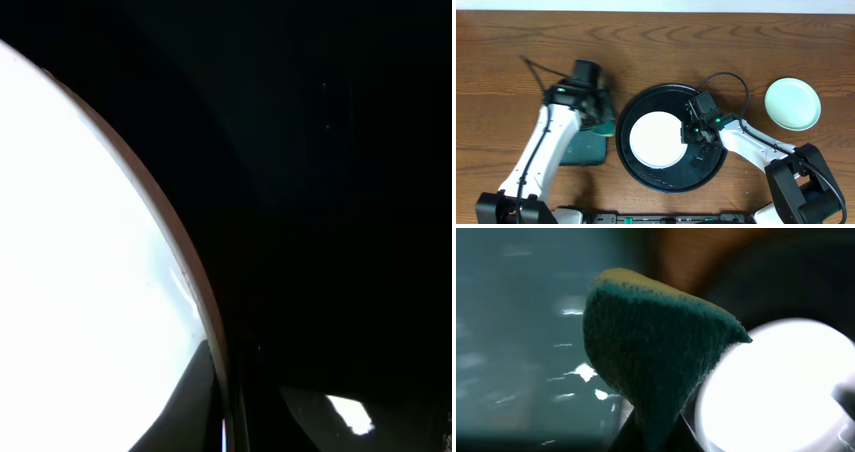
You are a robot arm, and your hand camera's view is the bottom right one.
estimated depth of point (717, 283):
8 in
more distant of the green tray near (507, 321) / point (655, 359):
The green tray near (507, 321)
point (705, 262) distance to camera:
8 in
nearest pick (point (535, 247), point (667, 325)):
Point (667, 325)
